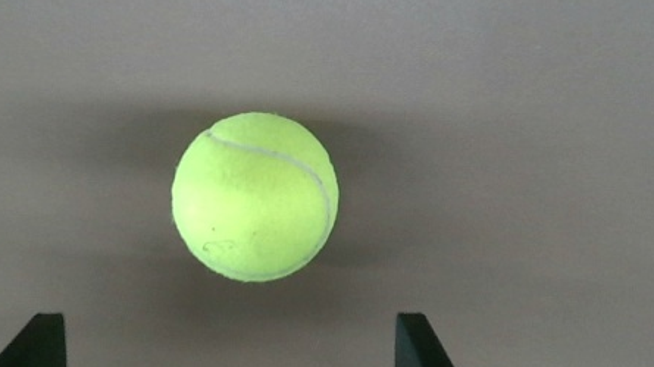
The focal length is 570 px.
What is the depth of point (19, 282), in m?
0.268
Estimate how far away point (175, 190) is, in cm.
22.3
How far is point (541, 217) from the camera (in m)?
0.260
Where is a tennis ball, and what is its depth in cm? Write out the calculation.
Position in the image: (254, 190)
Edges: (254, 112), (254, 281)
Size in pixels = 281 - 112 = 169 px
Actual size: about 6.6 cm
Distance = focal length * actual size / size in pixels = 570 * 6.6 / 169 = 22.3 cm
